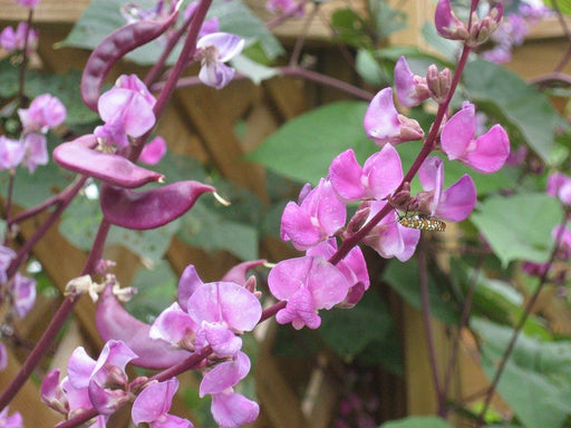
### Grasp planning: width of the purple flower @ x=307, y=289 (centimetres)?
approximately 2.4 centimetres

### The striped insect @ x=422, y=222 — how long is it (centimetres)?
approximately 1.6 centimetres

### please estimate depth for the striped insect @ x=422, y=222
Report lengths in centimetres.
approximately 35.7 centimetres

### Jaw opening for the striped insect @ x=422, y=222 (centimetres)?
approximately 0.5 centimetres

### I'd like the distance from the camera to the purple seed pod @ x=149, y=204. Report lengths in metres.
approximately 0.398 metres

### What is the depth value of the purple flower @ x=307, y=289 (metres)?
approximately 0.359 metres

